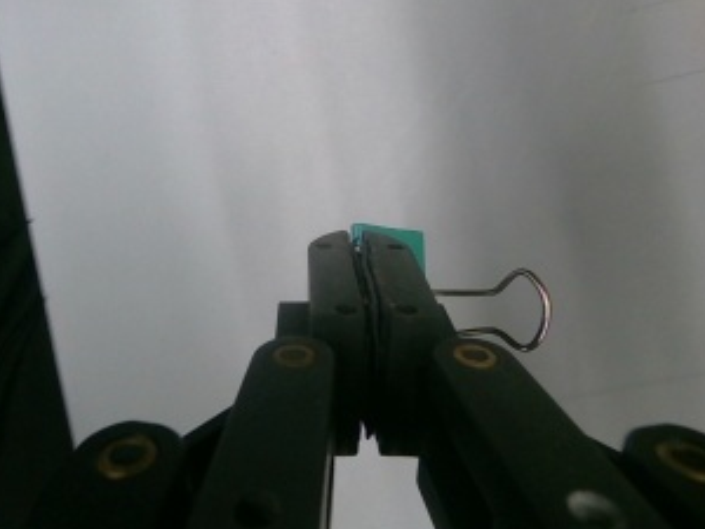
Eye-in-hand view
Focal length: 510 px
i need the depth for pixel (666, 396)
Give it in cm.
Answer: 22.2 centimeters.
So how far is pixel (210, 245) from pixel (250, 144)? Give it in cm.
Answer: 4.8 centimeters.
Between pixel (567, 332) and pixel (666, 396), what's the distance? Give it in cm.
Answer: 4.8 centimeters.
What depth does the camera see pixel (393, 198) at? Give it in cm.
Answer: 22.2 centimeters.
pixel (210, 245) further than 12 centimeters from cam
(Y/N)
Answer: Y.
If I'm looking through this camera, how far away is pixel (567, 332)? Give it in cm.
Answer: 22.2 centimeters.
